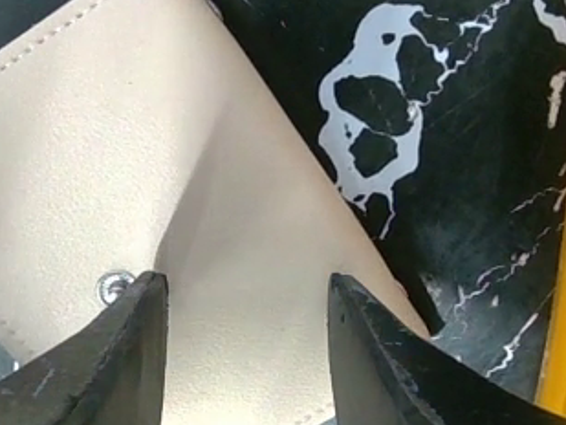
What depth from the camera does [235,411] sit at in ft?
0.522

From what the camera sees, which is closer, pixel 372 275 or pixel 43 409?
pixel 43 409

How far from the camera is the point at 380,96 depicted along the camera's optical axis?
0.150 m

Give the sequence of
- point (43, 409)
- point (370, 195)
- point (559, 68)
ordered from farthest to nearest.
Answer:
point (370, 195)
point (559, 68)
point (43, 409)

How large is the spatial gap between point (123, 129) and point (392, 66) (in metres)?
0.056

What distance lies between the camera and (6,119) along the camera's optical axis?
0.457 feet

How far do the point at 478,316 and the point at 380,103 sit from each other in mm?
52

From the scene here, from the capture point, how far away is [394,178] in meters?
0.155

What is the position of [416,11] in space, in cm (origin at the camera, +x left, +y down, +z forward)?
(-2.6, -4.0, 14.2)

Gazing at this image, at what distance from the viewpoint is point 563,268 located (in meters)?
0.121

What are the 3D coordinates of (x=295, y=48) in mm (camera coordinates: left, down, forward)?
(-3, -35, 152)

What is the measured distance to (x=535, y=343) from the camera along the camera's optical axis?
0.521 ft

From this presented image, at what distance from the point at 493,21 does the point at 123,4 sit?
0.072 metres

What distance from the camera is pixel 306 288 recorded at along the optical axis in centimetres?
15.3

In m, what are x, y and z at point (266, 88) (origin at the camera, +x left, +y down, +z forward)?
(0.004, -0.026, 0.149)

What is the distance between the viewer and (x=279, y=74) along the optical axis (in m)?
0.155

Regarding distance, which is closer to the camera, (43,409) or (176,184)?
(43,409)

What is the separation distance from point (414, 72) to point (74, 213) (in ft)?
0.247

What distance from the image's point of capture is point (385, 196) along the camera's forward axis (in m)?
0.157

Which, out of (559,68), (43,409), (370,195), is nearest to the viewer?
(43,409)

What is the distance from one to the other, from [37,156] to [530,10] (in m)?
0.100

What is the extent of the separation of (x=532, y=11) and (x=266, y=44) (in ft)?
0.176

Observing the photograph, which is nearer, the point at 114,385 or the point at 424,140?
the point at 114,385
